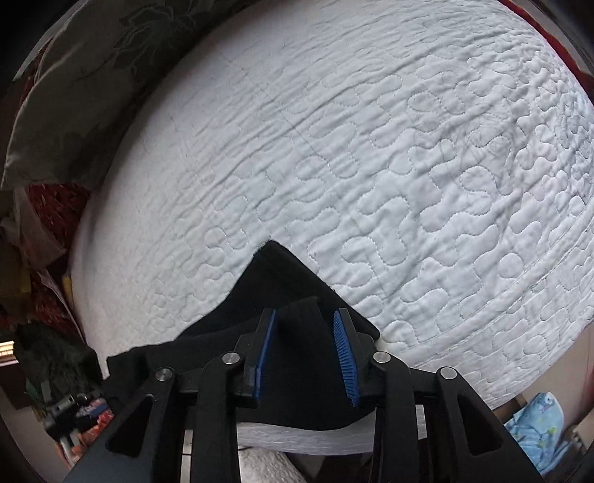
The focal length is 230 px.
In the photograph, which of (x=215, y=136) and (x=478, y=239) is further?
(x=215, y=136)

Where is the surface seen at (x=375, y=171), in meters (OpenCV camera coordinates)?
(0.049, -0.055, 0.142)

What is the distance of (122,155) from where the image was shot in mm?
261

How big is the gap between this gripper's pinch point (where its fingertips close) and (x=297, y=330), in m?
0.016

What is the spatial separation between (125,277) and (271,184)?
265 mm

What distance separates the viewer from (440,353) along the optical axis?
12.5 centimetres

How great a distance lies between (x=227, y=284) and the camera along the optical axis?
0.187 metres

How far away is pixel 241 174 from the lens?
0.597 feet

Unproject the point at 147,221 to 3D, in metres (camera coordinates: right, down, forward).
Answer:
(-0.189, -0.039, 0.229)

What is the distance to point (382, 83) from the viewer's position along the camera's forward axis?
0.121m

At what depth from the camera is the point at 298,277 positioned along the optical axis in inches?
6.18

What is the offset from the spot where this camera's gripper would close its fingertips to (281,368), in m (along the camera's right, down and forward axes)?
(-0.016, 0.041, 0.014)

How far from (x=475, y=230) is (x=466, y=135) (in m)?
0.062

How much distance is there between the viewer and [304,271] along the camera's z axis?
0.156 metres

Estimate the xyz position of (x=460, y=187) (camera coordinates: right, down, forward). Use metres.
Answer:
(0.097, -0.041, 0.112)

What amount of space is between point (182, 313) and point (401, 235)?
0.216m

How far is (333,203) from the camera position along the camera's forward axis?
0.157 meters

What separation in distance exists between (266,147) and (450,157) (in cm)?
13.9

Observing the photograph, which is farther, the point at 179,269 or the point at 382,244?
the point at 179,269

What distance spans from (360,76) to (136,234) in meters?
0.303

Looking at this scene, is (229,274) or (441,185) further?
(229,274)

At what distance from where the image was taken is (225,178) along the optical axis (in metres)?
0.187

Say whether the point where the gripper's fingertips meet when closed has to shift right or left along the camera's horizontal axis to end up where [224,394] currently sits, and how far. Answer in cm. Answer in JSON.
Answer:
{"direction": "left", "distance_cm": 2.6}

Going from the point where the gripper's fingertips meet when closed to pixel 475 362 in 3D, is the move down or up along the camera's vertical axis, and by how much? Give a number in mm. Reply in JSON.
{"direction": "down", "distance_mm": 40}

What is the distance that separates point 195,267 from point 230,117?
0.147 meters
